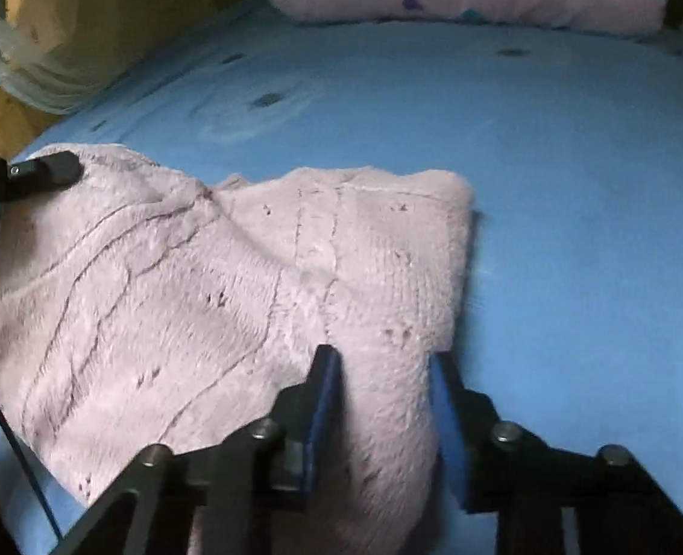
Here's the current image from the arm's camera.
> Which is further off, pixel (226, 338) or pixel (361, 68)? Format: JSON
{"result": "pixel (361, 68)"}
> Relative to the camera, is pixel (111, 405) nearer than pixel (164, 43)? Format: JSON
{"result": true}
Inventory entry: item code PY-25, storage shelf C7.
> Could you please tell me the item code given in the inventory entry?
The item code is PY-25.
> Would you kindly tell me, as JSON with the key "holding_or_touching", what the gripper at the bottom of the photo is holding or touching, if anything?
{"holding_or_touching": "pale pink cloth"}
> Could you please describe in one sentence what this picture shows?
A black gripper with blue-lined fingers reaches over a soft, pale pink cloth lying on a blue fabric surface, with another black gripper tip at the left edge and more pink fabric at the top.
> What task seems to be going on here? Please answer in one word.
Folding
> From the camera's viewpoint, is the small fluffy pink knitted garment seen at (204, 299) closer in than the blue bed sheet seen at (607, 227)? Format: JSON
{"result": true}
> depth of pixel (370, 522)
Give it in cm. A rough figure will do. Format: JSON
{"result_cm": 9}
